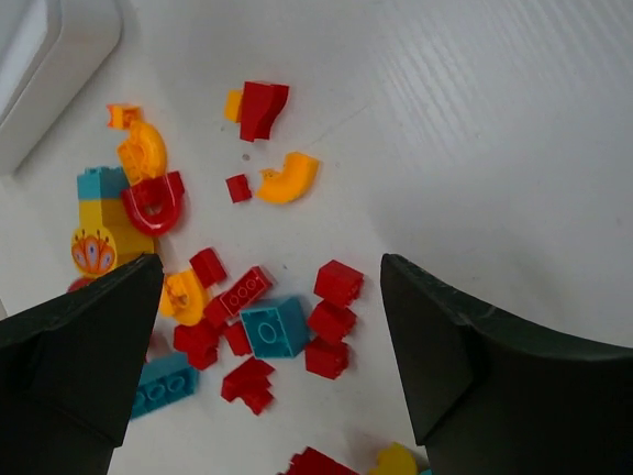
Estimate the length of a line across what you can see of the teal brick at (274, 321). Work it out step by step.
True span ~ 3.5 cm
Edge pixels: (269, 299), (284, 357)
Span in pixels = sqrt((284 - 269)**2 + (357 - 299)**2) = 60 px
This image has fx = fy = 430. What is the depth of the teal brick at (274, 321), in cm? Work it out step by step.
Distance from the camera = focal length * true span / span in pixels = 430 * 3.5 / 60 = 25.1 cm
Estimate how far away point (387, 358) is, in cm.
23.3
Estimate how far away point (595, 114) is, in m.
0.156
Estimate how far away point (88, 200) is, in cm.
31.4
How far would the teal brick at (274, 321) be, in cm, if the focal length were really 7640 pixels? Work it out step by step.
Distance from the camera = focal length * true span / span in pixels = 7640 * 3.5 / 60 = 445.7 cm
